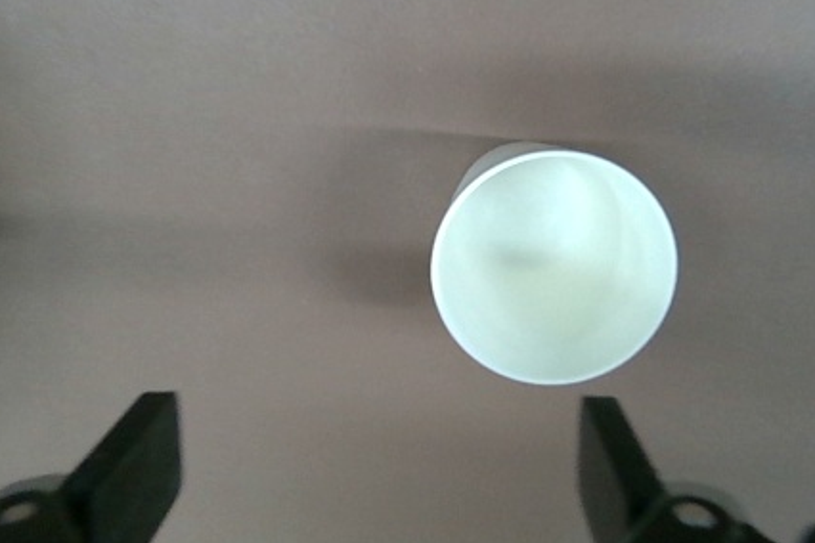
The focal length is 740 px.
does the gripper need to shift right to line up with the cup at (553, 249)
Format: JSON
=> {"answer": true}
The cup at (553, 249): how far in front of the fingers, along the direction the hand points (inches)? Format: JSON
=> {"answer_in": 6.0}
